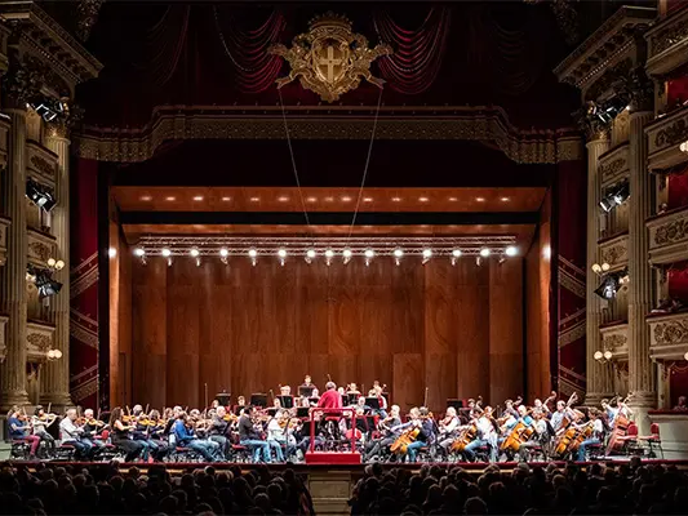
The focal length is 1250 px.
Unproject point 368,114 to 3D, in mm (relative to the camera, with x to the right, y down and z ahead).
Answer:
(608, -3566, 30860)

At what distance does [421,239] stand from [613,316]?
7.16 metres

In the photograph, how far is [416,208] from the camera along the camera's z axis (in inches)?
1320

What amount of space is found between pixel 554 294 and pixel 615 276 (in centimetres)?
292

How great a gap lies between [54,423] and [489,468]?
13.6 m

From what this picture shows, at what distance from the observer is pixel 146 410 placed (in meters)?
32.6

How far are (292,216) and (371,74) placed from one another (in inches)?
194

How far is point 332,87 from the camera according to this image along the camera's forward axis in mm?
30672

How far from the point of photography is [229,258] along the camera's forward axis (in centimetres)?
3512

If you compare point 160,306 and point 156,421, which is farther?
point 160,306

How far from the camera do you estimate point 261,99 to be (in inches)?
1220

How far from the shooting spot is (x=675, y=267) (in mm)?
25191

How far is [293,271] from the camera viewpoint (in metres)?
35.1

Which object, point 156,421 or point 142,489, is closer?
point 142,489

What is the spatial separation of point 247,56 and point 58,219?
20.0 ft

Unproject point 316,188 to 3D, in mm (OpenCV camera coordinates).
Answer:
(-703, -1790, 32281)

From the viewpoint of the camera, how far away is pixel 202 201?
1304 inches

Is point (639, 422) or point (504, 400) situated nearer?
point (639, 422)

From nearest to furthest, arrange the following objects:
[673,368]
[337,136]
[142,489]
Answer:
[142,489]
[673,368]
[337,136]

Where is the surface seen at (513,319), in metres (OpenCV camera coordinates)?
(4.70, 1.71, 34.66)

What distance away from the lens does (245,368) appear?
34.7m

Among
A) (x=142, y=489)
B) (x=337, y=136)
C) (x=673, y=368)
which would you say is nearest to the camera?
(x=142, y=489)

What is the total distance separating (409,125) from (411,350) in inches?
279
